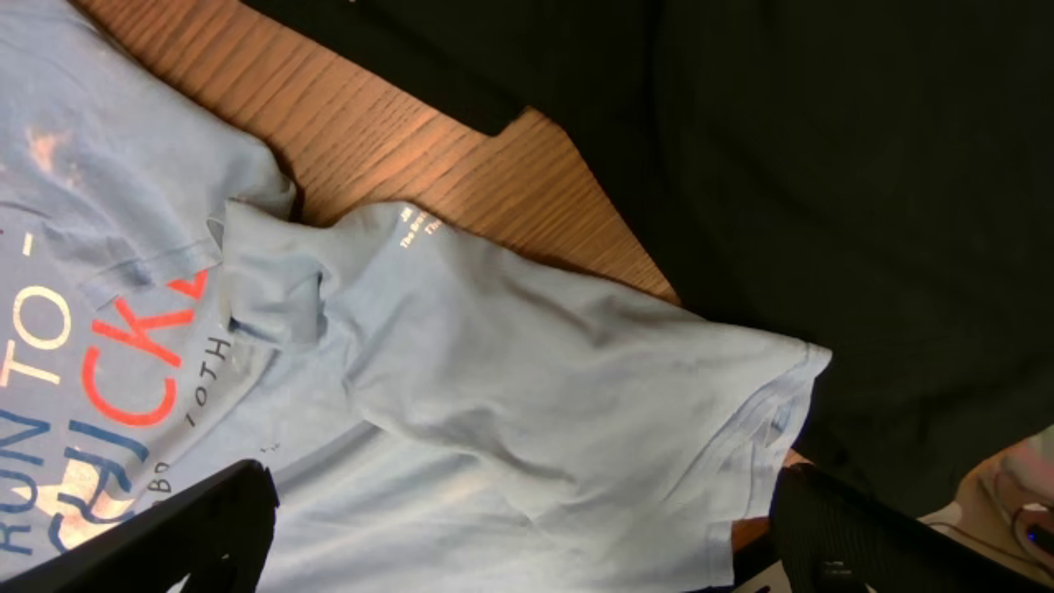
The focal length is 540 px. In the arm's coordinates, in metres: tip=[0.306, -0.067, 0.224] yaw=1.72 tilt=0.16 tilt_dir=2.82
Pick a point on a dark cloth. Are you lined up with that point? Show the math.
Dark cloth: pixel (814, 137)
Spot straight below the gripper: (496, 243)
Error right in the picture ≈ 0.181 m
Error up in the picture ≈ 0.062 m
Picture right, in the arm's axes = (cos(yaw), sin(yaw)) = (cos(1.72), sin(1.72)) = (-0.149, 0.989)
Picture up, in the arm's axes = (-sin(yaw), cos(yaw)) = (-0.989, -0.149)
Move = error right × picture right + error up × picture up = 0.181 × (-0.149, 0.989) + 0.062 × (-0.989, -0.149) = (-0.088, 0.170) m
Goal = tip + move = (0.306, -0.067) + (-0.088, 0.170) = (0.218, 0.103) m
Distance to move = √((-0.088)² + 0.170²) = 0.191 m
Lined up (within 0.02 m)? 0.191 ≥ 0.02, so no
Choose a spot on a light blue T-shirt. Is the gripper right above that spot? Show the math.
Light blue T-shirt: pixel (521, 434)
Spot straight below the gripper: (496, 243)
Error right in the picture ≈ 0.014 m
Error up in the picture ≈ -0.126 m
Picture right, in the arm's axes = (cos(yaw), sin(yaw)) = (cos(1.72), sin(1.72)) = (-0.149, 0.989)
Picture up, in the arm's axes = (-sin(yaw), cos(yaw)) = (-0.989, -0.149)
Move = error right × picture right + error up × picture up = 0.014 × (-0.149, 0.989) + (-0.126) × (-0.989, -0.149) = (0.123, 0.033) m
Goal = tip + move = (0.306, -0.067) + (0.123, 0.033) = (0.429, -0.034) m
Distance to move = √(0.123² + 0.033²) = 0.127 m
Lined up (within 0.02 m)? 0.127 ≥ 0.02, so no
